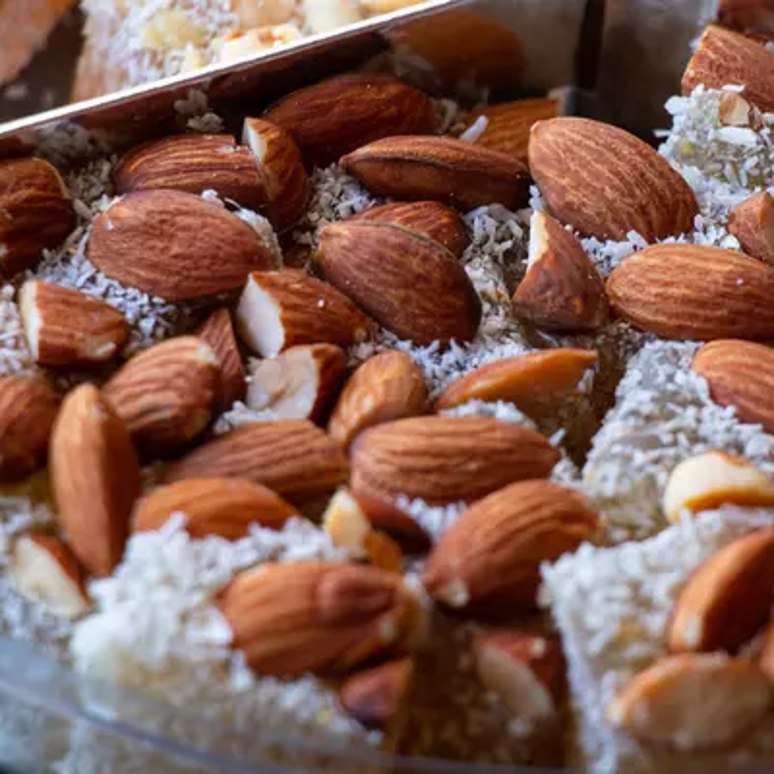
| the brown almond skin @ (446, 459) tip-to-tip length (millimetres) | 22 |
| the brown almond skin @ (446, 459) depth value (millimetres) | 204 |
